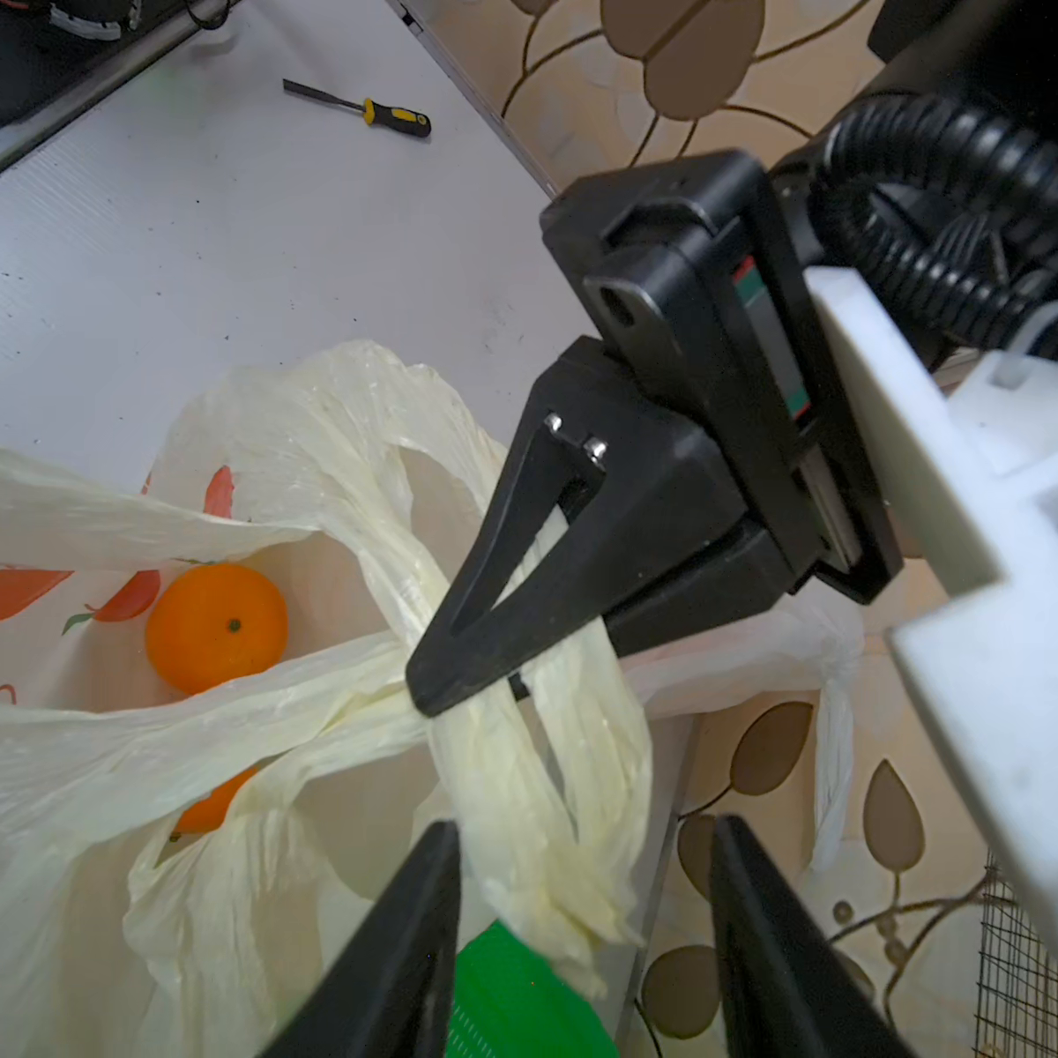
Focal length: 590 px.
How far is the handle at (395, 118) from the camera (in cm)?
51.3
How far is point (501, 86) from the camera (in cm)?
66.3
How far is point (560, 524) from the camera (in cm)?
14.1
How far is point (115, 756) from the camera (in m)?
0.143
